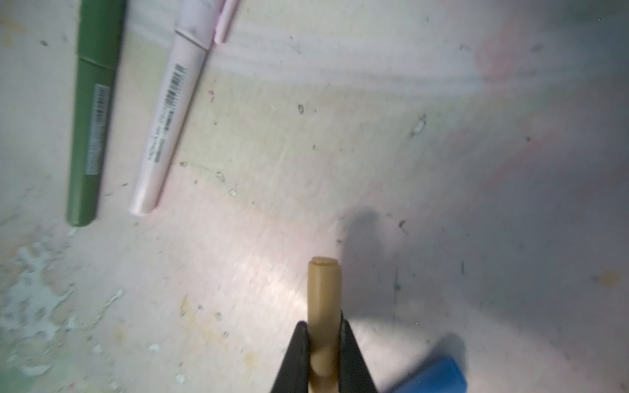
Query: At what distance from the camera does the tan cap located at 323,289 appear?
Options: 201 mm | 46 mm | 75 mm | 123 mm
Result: 75 mm
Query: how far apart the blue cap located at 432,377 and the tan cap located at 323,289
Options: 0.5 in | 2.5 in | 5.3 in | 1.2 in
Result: 2.5 in
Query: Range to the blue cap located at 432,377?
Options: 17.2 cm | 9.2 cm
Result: 9.2 cm
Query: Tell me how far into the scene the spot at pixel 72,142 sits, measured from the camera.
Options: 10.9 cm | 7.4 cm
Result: 10.9 cm
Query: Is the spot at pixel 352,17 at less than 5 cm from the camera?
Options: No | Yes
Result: No
